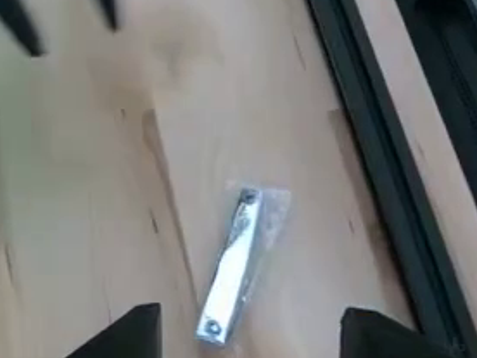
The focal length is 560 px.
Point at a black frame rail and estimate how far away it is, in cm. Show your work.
Location: (445, 322)
Edge pixels: (360, 149), (404, 134)
Apparent size = √((404 − 360)² + (149 − 134)²) = 46 px
True size ≈ 2.1 cm
Depth = focal length × true size ÷ apparent size = 560 × 2.1 ÷ 46 = 25.6 cm
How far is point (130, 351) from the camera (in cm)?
8.3
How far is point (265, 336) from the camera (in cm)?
26.9
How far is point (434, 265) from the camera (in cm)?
25.3
